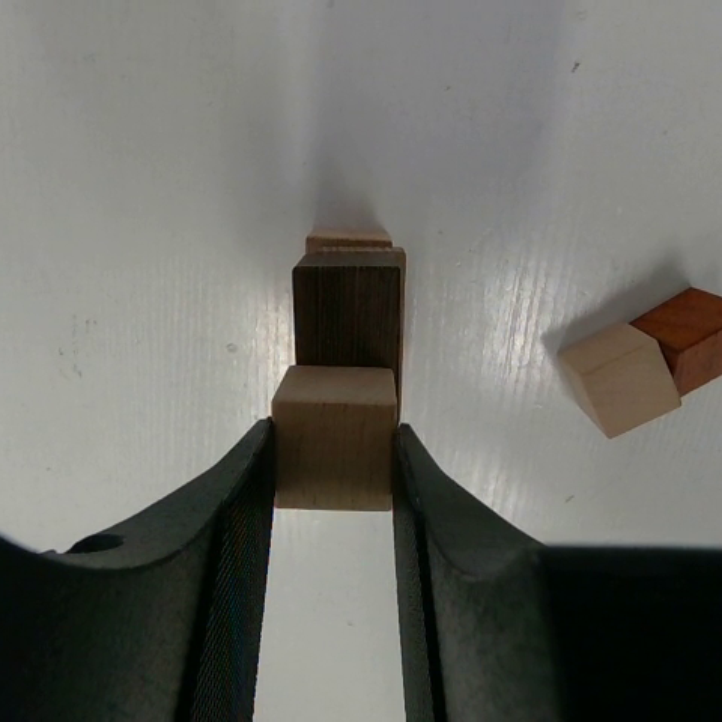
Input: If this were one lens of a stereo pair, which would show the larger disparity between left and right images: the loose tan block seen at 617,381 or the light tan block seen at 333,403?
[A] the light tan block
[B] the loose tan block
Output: A
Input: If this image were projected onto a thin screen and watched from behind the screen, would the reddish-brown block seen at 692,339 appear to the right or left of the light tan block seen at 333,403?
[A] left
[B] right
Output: A
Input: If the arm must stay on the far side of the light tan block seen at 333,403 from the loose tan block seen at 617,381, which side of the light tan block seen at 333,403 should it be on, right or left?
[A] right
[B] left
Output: B
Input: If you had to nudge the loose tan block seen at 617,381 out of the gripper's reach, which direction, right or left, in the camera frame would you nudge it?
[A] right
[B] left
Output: A
